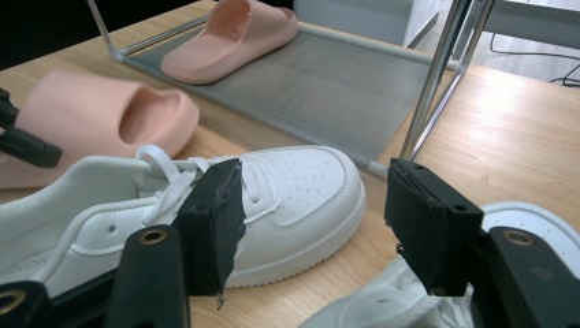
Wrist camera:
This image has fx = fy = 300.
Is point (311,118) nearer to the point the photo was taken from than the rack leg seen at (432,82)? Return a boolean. False
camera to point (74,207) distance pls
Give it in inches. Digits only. 7.7
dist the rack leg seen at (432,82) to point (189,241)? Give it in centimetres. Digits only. 20.1
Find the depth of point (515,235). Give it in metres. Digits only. 0.066
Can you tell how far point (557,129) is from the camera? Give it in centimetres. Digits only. 33.9
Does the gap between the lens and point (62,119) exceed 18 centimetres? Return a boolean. True
